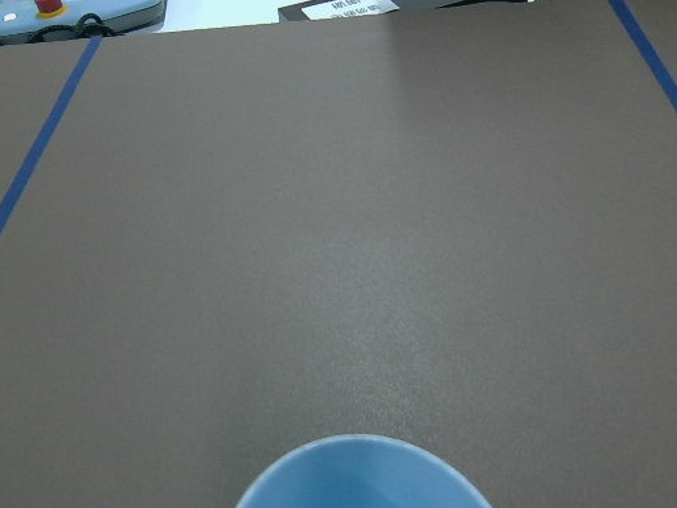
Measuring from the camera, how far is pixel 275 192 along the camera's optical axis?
0.337m

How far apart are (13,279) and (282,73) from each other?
0.738 ft

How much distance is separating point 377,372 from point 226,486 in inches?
2.95

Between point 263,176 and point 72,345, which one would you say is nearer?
point 72,345

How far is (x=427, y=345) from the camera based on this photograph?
10.23 inches

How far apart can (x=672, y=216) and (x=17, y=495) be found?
0.316 m

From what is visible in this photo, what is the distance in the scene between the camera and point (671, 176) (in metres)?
0.327

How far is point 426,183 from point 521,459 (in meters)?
0.160

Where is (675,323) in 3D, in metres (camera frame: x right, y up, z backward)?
(0.141, -0.029, -0.262)

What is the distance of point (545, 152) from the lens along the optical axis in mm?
347

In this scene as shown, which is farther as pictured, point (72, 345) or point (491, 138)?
point (491, 138)

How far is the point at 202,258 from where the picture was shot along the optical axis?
12.01 inches

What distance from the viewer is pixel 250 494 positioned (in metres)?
0.142

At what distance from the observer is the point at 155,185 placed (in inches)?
13.73

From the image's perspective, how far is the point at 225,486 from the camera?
8.70 inches

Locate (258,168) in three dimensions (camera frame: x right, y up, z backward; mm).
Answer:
(-46, 49, -353)

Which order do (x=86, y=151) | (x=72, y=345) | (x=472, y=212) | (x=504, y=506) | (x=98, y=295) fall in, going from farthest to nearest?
(x=86, y=151) → (x=472, y=212) → (x=98, y=295) → (x=72, y=345) → (x=504, y=506)

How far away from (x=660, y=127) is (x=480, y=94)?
10.4 centimetres

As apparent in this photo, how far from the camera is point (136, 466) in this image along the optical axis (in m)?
0.228

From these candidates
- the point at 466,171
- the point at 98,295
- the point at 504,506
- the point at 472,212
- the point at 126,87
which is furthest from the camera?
the point at 126,87

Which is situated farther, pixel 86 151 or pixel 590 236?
pixel 86 151

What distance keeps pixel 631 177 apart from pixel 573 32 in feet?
0.524

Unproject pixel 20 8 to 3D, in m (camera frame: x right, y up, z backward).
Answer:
(-0.373, 0.288, -0.708)
